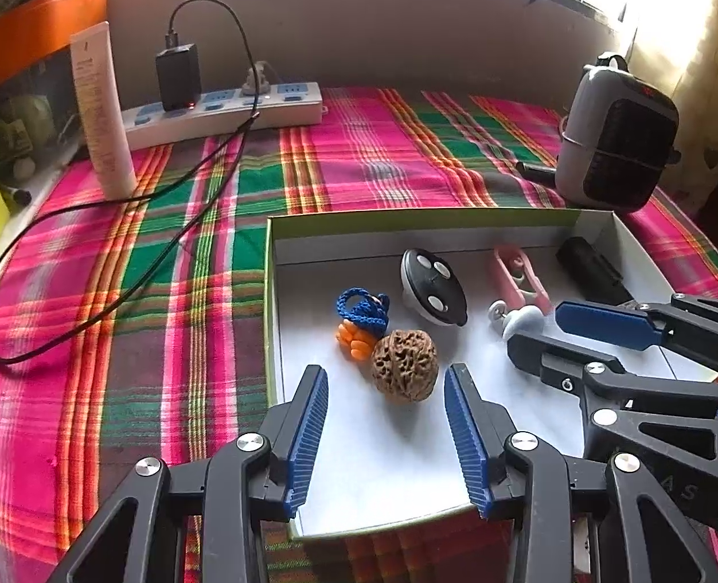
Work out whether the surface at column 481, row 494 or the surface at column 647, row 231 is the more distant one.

The surface at column 647, row 231

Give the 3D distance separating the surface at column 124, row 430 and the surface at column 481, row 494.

154 mm

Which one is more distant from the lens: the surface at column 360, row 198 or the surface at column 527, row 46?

The surface at column 527, row 46

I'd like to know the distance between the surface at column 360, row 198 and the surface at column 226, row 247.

100 mm

